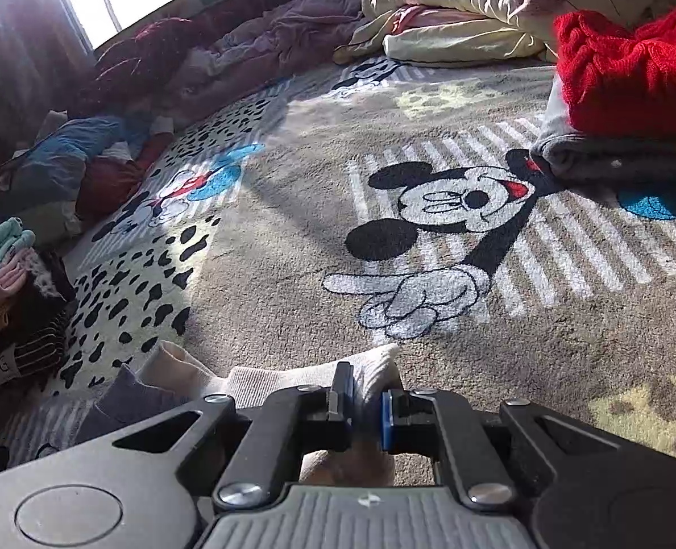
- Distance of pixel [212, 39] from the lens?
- 127.3 cm
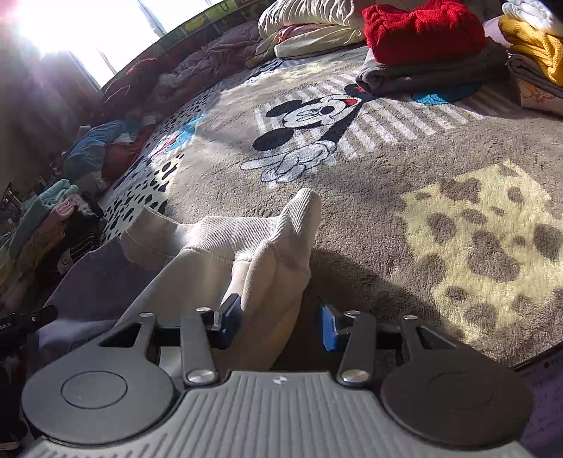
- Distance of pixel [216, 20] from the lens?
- 110.8 cm
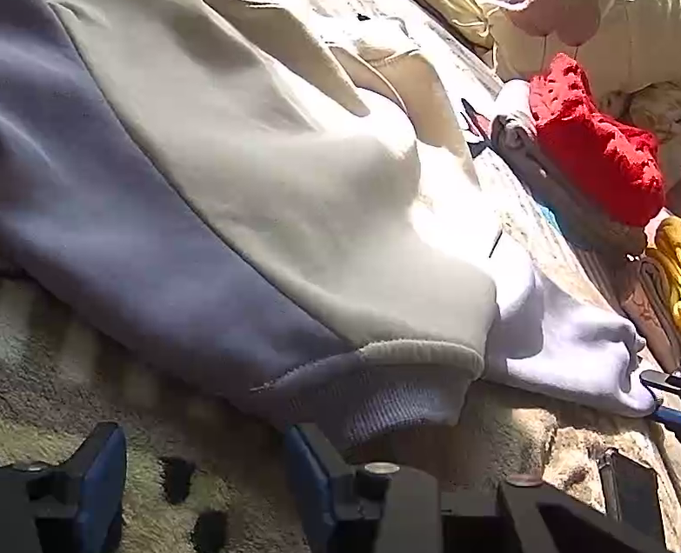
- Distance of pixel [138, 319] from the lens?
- 19.9 cm
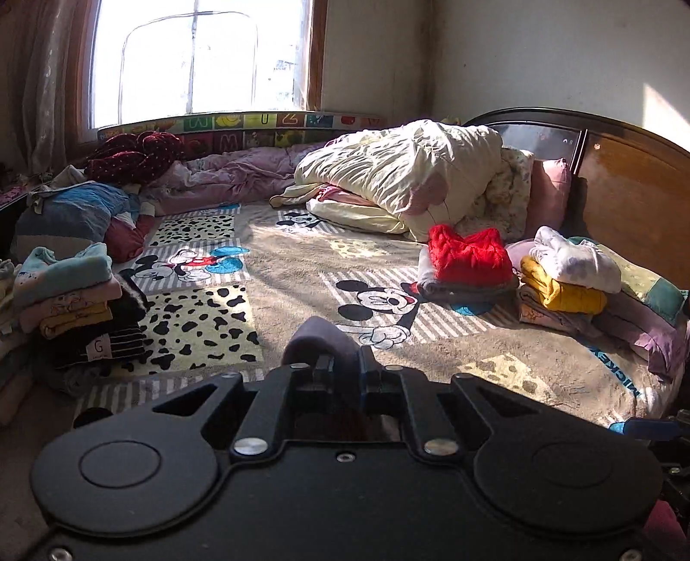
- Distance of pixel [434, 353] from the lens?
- 53.2 cm
